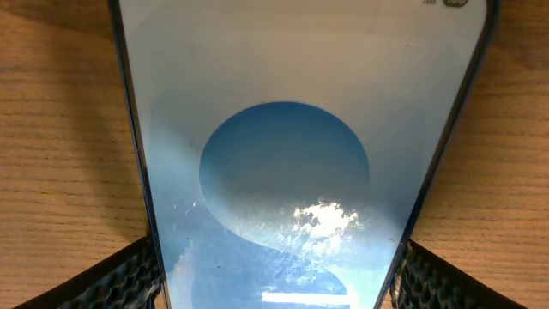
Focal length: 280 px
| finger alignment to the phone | right: 1 cm, then up: 6 cm |
